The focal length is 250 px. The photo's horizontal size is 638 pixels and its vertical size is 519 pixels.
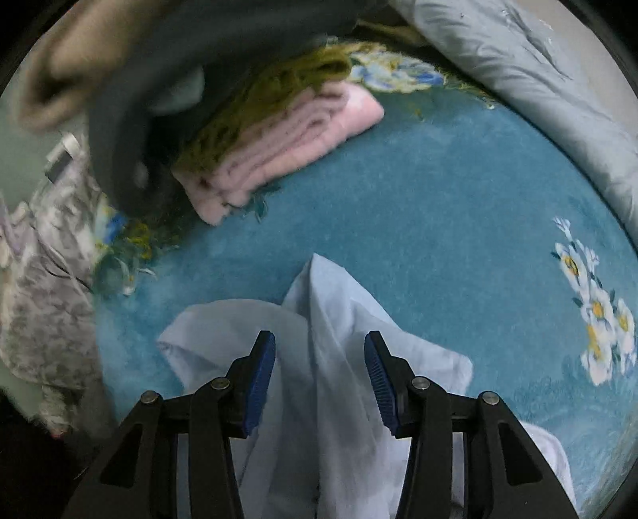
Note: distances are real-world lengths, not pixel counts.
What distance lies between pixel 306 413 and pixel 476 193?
0.238m

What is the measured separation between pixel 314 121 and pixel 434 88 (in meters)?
0.262

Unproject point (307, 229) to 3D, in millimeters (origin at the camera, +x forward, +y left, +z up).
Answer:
(203, 9, 38)

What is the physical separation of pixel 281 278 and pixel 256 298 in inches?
0.99

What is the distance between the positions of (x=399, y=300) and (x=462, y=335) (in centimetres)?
5.5

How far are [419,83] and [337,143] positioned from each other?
0.239 m

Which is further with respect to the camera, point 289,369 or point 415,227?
point 415,227

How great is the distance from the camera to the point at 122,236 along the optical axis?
9.43 inches

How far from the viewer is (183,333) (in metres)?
0.149

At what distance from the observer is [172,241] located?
21.9 centimetres

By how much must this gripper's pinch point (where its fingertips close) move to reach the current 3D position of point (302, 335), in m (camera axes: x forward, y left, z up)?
(0.012, 0.010, 0.001)

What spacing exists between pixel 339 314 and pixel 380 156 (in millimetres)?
175

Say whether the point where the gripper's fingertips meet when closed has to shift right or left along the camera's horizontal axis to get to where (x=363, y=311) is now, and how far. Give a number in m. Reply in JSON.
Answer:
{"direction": "right", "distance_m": 0.026}

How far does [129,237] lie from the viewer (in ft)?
0.773

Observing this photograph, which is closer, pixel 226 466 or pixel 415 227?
pixel 226 466

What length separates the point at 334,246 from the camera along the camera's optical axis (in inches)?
7.60

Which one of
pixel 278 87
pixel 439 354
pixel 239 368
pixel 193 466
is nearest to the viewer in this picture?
pixel 193 466

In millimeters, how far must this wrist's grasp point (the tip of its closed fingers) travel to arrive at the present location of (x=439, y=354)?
77

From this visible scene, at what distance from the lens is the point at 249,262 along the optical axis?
0.648 feet

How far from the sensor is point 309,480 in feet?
0.371

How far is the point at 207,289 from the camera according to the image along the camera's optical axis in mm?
192

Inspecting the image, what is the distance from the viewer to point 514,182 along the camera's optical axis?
0.637 feet

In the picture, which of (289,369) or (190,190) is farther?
(190,190)

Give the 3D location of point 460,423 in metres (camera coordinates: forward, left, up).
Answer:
(0.062, -0.049, -0.051)

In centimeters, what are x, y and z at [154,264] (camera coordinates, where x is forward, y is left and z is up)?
(21.2, 16.9, 1.1)

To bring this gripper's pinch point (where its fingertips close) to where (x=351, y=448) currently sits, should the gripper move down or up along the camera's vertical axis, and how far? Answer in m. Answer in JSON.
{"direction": "down", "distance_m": 0.054}

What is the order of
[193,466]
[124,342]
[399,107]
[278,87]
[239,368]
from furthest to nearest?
1. [399,107]
2. [124,342]
3. [278,87]
4. [239,368]
5. [193,466]
